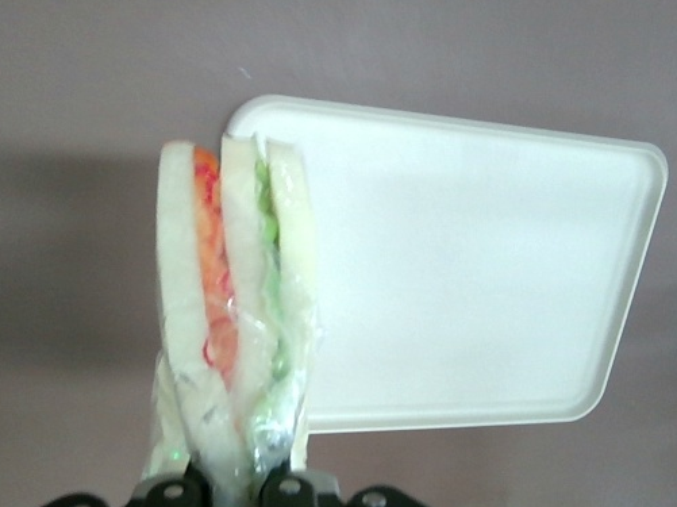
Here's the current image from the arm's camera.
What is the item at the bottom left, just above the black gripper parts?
A wrapped sandwich.

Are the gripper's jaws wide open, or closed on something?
The gripper is closed on something.

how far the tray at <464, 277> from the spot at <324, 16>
23.3 cm

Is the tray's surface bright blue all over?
No, it's white.

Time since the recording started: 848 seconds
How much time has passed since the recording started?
848 seconds have passed since the recording started.

